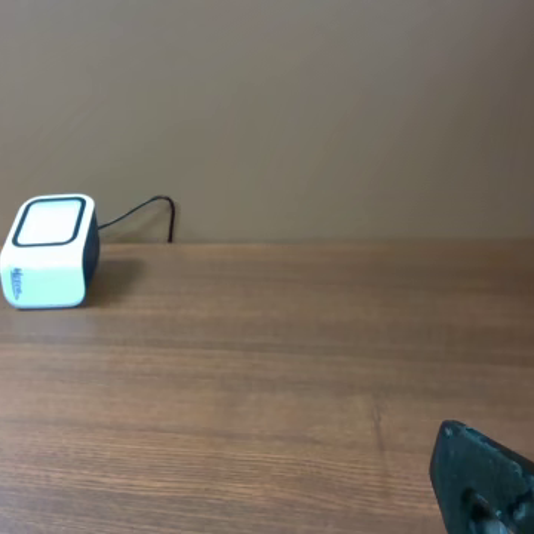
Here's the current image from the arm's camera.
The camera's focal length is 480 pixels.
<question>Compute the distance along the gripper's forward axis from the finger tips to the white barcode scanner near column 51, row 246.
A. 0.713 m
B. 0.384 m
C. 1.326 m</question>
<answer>B.</answer>
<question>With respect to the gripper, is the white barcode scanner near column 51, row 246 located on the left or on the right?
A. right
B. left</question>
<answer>B.</answer>
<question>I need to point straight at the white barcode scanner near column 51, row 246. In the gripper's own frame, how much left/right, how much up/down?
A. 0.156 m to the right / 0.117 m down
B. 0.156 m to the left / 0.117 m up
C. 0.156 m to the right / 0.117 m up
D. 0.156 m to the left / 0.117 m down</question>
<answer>D.</answer>
